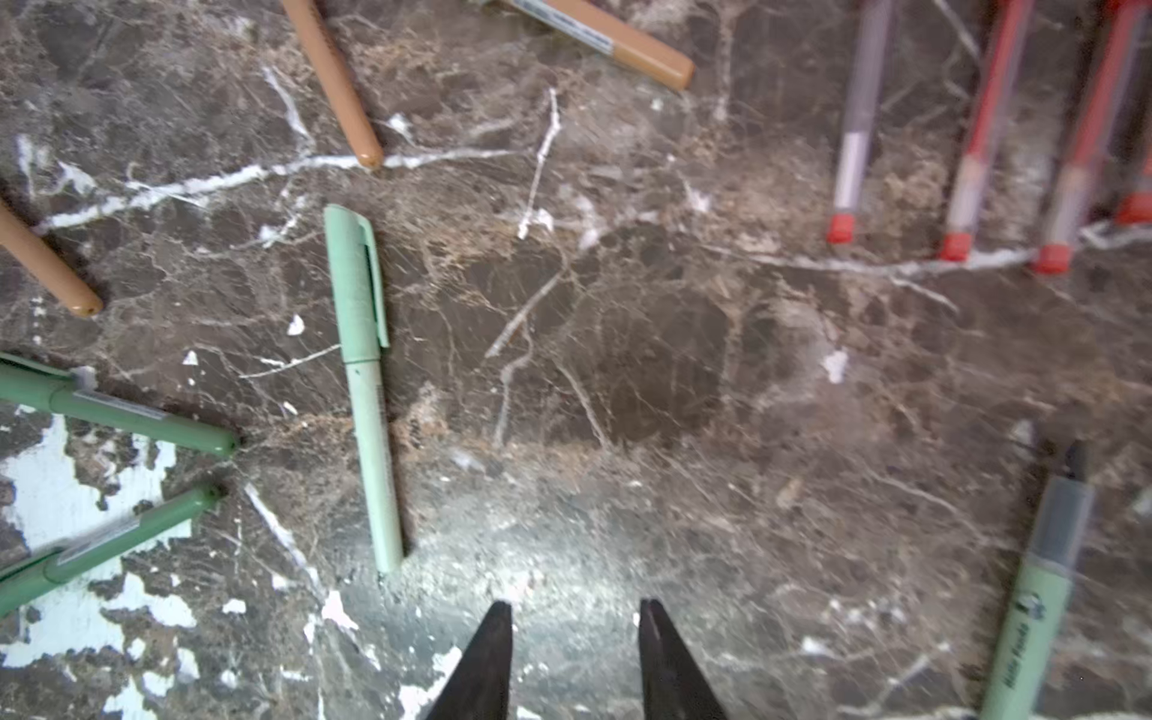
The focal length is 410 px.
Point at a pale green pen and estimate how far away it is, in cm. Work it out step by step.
Pixel: (354, 263)
Opposite edges: (347, 209), (395, 569)
Size in the image = √((395 - 347)² + (569 - 209)²) = 363 px
Actual size ≈ 13.5 cm
Depth = focal length × actual size / size in the image = 410 × 13.5 / 363 = 15.2 cm
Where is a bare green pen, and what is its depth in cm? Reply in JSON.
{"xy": [1041, 591], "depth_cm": 13.9}
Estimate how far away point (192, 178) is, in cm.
17.5
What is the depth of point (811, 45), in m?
0.149
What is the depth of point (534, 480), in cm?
16.4
